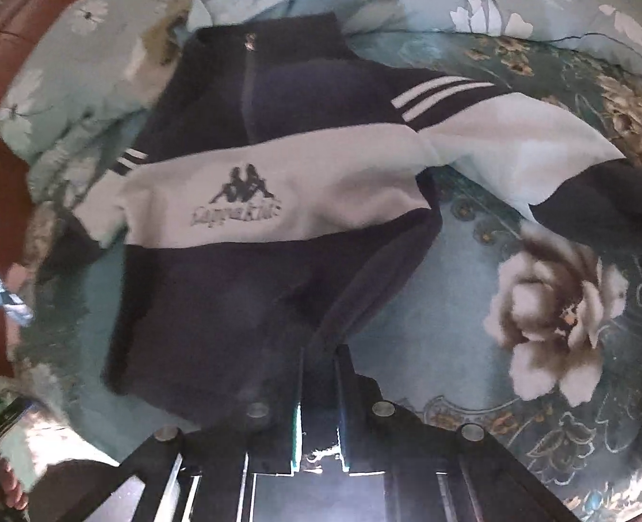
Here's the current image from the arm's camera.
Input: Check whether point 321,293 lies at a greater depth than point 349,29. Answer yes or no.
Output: no
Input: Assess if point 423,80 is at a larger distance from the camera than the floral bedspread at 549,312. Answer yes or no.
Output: yes
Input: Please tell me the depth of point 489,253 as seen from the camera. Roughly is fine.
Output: approximately 0.21 m
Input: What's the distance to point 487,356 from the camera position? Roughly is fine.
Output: approximately 0.20 m
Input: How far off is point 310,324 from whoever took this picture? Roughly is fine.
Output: approximately 0.23 m
